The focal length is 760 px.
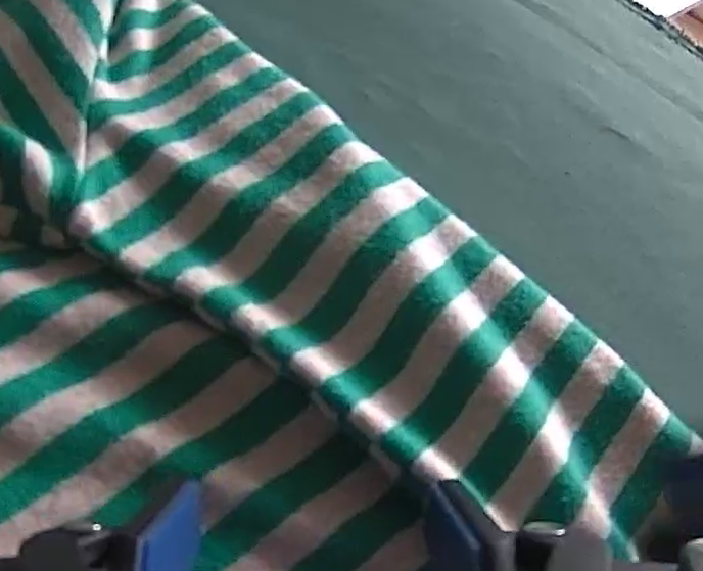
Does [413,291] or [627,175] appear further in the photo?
[627,175]

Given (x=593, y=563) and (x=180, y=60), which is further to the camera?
(x=180, y=60)

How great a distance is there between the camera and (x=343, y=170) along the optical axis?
0.224m

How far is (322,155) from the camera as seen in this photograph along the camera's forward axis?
22.7 cm

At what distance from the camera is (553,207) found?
25.9cm

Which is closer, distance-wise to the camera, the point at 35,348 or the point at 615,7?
the point at 35,348

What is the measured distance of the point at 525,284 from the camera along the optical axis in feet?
0.688

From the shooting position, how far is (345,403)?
0.566 feet

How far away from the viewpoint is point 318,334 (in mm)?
190

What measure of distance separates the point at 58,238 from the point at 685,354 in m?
0.191

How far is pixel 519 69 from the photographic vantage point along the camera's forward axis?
31.8 centimetres

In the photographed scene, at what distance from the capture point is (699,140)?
319 mm

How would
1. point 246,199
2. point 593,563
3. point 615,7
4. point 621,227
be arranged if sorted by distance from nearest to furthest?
point 593,563 → point 246,199 → point 621,227 → point 615,7

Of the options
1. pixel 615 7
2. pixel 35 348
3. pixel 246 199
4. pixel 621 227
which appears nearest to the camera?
pixel 35 348

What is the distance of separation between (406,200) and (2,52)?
0.451 feet

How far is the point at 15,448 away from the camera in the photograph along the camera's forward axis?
0.502ft

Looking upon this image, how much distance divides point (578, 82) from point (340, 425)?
22.0cm

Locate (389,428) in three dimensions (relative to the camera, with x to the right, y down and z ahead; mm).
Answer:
(9, 33, 172)

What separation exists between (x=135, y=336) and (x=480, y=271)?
9.5 cm

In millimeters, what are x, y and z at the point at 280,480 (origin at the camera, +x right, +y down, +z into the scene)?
(-15, 43, 163)

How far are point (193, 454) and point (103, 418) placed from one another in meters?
0.022

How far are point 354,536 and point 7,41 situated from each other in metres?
0.186

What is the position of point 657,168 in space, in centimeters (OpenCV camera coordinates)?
(12.6, -4.9, 29.4)
